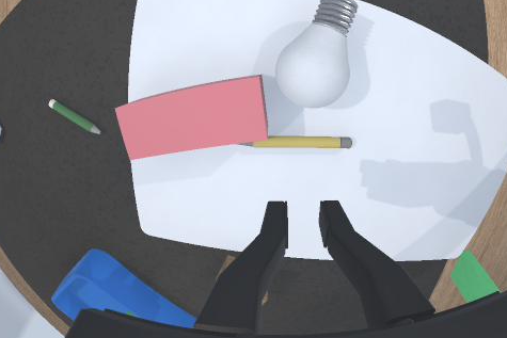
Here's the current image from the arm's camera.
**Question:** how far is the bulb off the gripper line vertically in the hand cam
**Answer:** Up: 7.0 centimetres.

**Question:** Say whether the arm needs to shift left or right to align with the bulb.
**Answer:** Right.

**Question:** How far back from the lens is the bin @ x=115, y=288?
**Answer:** Approx. 23.7 centimetres.

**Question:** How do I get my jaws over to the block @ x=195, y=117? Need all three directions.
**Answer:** Left: 6.6 centimetres; up: 3.3 centimetres; forward: 5.8 centimetres.

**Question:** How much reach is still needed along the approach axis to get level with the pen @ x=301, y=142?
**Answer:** Approx. 9.1 centimetres.

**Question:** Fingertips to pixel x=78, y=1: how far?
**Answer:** Approx. 27.3 centimetres.

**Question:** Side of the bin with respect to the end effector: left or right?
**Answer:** Left.

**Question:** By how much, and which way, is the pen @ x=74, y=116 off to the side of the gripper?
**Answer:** Left: 21.4 centimetres.

